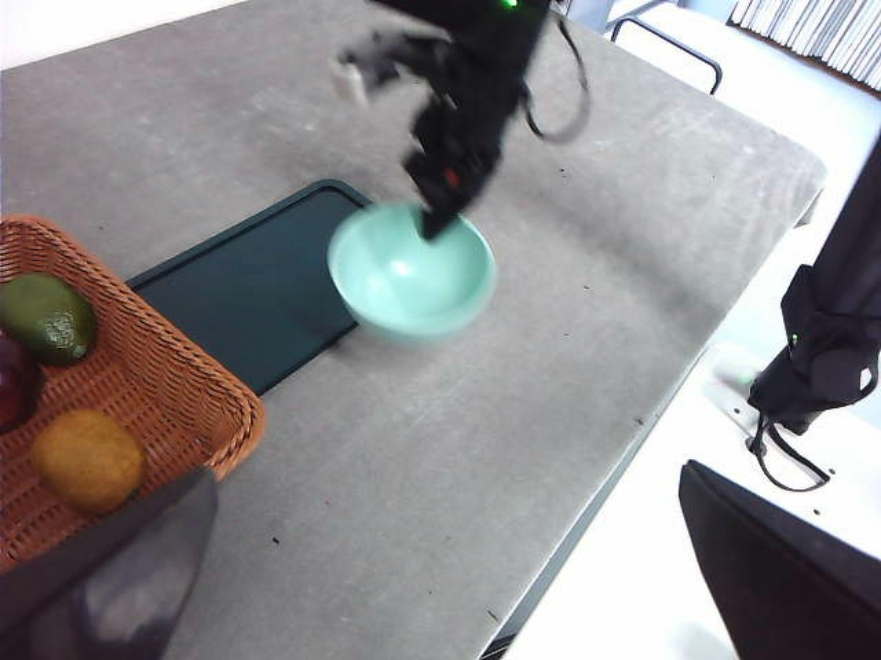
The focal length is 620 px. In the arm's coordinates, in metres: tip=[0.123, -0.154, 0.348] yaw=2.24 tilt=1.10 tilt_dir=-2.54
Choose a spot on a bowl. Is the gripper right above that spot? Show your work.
Bowl: pixel (412, 268)
Spot straight below the gripper: below the picture
Error right in the picture: about -0.001 m
Error up in the picture: about 0.341 m
Picture right, in the arm's axes = (cos(yaw), sin(yaw)) = (cos(2.24), sin(2.24)) = (-0.620, 0.784)
Picture up, in the arm's axes = (-sin(yaw), cos(yaw)) = (-0.784, -0.620)
Move = error right * picture right + error up * picture up = -0.001 * (-0.620, 0.784) + 0.341 * (-0.784, -0.620) = (-0.267, -0.212) m
Target = tip + move = (0.123, -0.154) + (-0.267, -0.212) = (-0.144, -0.366) m
Length of the move = sqrt((-0.267)^2 + (-0.212)^2) = 0.341 m
Lined up (within 0.02 m)? 0.341 >= 0.02, so no
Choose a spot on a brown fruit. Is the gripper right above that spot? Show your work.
Brown fruit: pixel (87, 459)
Spot straight below the gripper: below the picture
Error right in the picture: about -0.196 m
Error up in the picture: about 0.145 m
Picture right, in the arm's axes = (cos(yaw), sin(yaw)) = (cos(2.24), sin(2.24)) = (-0.620, 0.784)
Picture up, in the arm's axes = (-sin(yaw), cos(yaw)) = (-0.784, -0.620)
Move = error right * picture right + error up * picture up = -0.196 * (-0.620, 0.784) + 0.145 * (-0.784, -0.620) = (0.008, -0.244) m
Target = tip + move = (0.123, -0.154) + (0.008, -0.244) = (0.131, -0.398) m
Length of the move = sqrt(0.008^2 + (-0.244)^2) = 0.244 m
Lined up (within 0.02 m)? 0.244 >= 0.02, so no
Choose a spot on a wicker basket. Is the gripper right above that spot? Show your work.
Wicker basket: pixel (179, 399)
Spot straight below the gripper: below the picture
Error right in the picture: about -0.163 m
Error up in the picture: about 0.211 m
Picture right, in the arm's axes = (cos(yaw), sin(yaw)) = (cos(2.24), sin(2.24)) = (-0.620, 0.784)
Picture up, in the arm's axes = (-sin(yaw), cos(yaw)) = (-0.784, -0.620)
Move = error right * picture right + error up * picture up = -0.163 * (-0.620, 0.784) + 0.211 * (-0.784, -0.620) = (-0.064, -0.259) m
Target = tip + move = (0.123, -0.154) + (-0.064, -0.259) = (0.059, -0.413) m
Length of the move = sqrt((-0.064)^2 + (-0.259)^2) = 0.267 m
Lined up (within 0.02 m)? 0.267 >= 0.02, so no
